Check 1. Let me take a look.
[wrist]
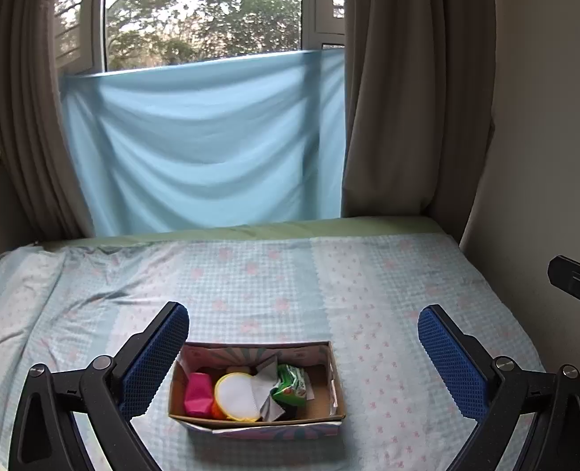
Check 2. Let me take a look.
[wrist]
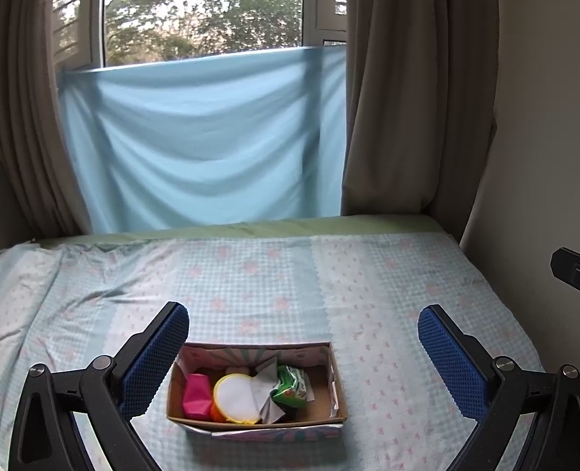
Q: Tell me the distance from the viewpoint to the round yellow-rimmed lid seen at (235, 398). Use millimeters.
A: 448
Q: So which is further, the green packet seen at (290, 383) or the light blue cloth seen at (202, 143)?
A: light blue cloth
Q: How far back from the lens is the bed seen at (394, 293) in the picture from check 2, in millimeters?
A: 731
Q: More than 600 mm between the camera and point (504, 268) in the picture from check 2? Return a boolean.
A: True
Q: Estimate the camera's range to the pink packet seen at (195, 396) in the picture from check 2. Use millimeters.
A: 446
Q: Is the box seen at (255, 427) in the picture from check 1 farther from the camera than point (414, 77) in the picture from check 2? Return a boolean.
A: False
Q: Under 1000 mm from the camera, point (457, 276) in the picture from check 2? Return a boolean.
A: True
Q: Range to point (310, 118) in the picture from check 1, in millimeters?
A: 1040
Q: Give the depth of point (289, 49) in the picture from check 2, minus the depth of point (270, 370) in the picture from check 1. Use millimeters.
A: 341
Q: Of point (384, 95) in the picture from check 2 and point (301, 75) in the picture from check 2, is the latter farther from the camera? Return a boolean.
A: True
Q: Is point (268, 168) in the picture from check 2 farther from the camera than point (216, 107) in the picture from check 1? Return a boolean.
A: True
